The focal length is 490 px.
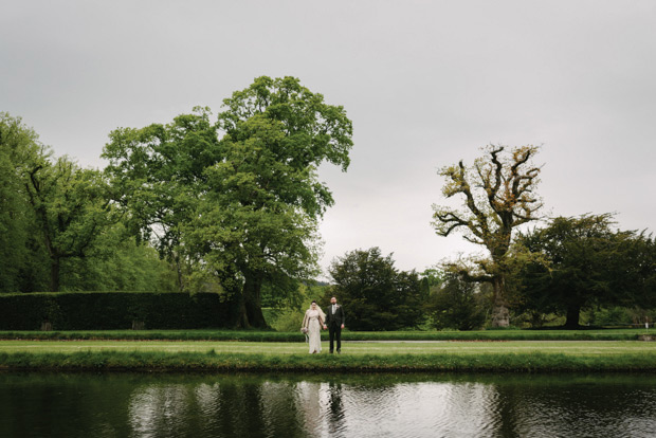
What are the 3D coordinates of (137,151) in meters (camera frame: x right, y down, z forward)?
(-13.98, -4.92, 35.84)

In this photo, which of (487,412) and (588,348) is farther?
(588,348)

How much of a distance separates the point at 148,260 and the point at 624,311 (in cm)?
6482

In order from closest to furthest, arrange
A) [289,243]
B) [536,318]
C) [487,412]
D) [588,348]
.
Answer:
[487,412]
[588,348]
[289,243]
[536,318]

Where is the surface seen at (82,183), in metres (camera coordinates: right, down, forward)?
(-18.21, -2.62, 36.25)

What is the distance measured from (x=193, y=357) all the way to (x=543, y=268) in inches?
1328

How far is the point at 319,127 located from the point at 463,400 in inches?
1158

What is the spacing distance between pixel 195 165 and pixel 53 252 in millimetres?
16140

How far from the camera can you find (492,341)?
85.3ft

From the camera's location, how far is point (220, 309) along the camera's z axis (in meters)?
36.6

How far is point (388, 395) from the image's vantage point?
10.8 metres

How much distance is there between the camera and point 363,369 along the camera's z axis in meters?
15.0

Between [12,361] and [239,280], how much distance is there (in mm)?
17347

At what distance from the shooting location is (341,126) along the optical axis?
3766 centimetres

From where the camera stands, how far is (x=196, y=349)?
59.4 ft

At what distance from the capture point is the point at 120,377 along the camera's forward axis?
14047 millimetres

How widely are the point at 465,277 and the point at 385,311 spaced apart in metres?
7.00

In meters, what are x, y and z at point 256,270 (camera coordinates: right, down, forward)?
(-4.85, 3.49, 33.28)

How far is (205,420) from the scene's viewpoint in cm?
836

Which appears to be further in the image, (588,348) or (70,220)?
(70,220)

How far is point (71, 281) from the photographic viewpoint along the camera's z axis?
157 feet

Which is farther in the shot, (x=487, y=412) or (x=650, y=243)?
(x=650, y=243)

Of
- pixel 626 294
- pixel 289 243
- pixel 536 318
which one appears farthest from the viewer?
pixel 536 318
